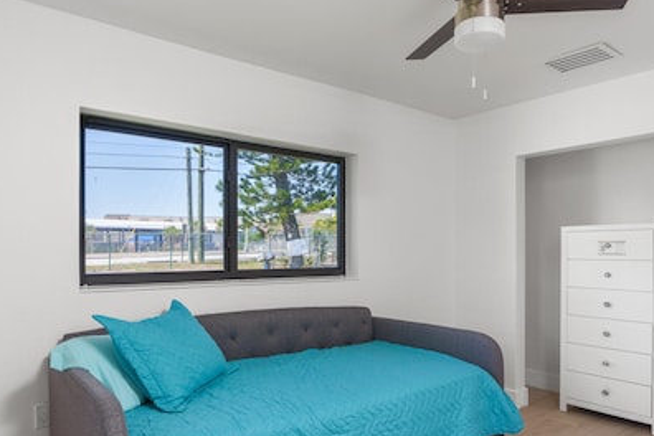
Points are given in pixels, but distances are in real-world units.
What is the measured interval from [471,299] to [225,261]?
2.12 metres

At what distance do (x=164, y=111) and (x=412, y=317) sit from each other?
235 cm

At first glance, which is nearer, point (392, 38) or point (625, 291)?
point (392, 38)

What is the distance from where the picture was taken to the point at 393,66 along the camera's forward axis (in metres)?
3.08

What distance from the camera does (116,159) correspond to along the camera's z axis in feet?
9.01

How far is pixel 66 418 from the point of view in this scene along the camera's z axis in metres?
1.75

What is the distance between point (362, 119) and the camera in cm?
361

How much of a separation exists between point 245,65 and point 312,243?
127 cm

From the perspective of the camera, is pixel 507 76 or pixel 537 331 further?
pixel 537 331

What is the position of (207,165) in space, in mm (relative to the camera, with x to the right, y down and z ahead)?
(-739, -314, 3058)

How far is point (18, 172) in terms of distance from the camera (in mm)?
2278

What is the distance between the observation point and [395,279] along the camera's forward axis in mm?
3725

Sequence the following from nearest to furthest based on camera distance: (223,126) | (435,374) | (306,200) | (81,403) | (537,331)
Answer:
1. (81,403)
2. (435,374)
3. (223,126)
4. (306,200)
5. (537,331)

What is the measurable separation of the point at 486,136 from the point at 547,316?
169 centimetres

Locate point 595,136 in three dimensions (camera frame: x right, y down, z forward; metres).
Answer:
(1.85, -0.55, 3.27)

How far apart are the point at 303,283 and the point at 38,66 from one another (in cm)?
188

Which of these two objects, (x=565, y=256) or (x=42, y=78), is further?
(x=565, y=256)

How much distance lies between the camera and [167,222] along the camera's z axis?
9.43ft

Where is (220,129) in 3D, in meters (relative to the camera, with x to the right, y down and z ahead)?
(-0.63, -0.52, 2.93)

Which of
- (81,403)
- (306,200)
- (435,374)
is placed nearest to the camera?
(81,403)

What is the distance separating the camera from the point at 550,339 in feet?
13.5

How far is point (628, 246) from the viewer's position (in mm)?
3216

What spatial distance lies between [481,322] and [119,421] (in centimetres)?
315
